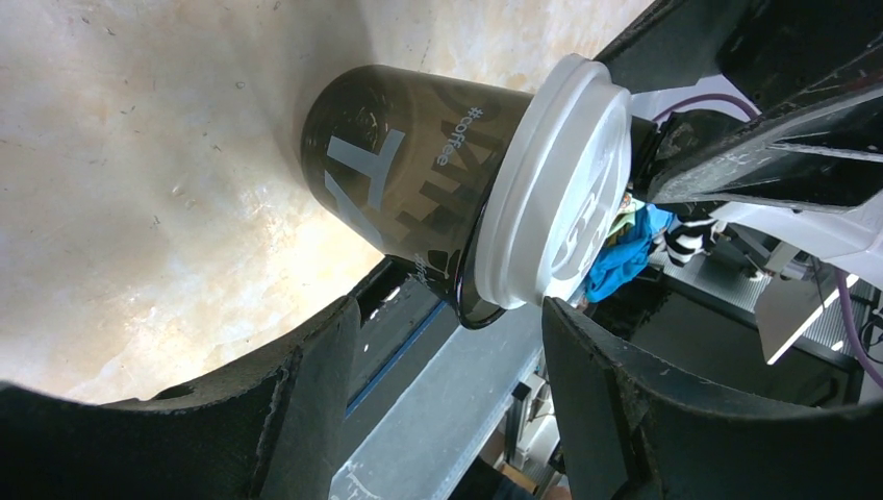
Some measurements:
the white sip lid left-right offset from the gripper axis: right by 3 centimetres
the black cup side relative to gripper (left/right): left
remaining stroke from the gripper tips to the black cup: 4 centimetres
